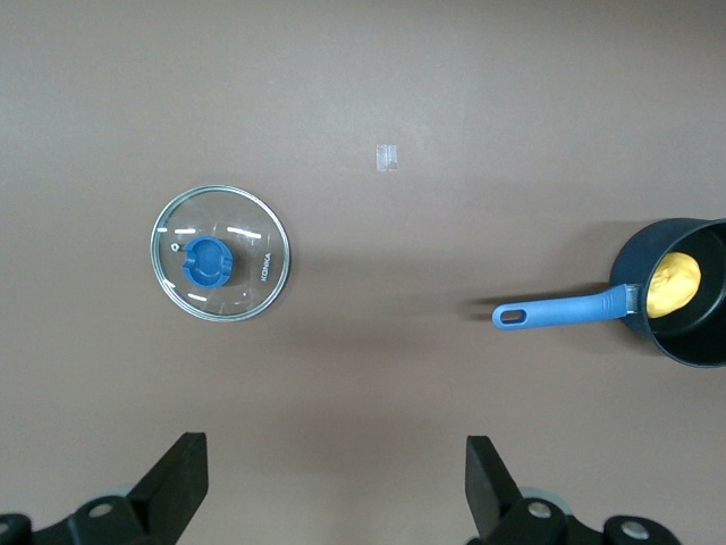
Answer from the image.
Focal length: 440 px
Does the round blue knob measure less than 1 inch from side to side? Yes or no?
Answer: No.
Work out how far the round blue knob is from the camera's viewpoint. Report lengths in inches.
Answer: It's about 19.7 inches away.
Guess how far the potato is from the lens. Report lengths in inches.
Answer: The camera is 20.5 inches from the potato.
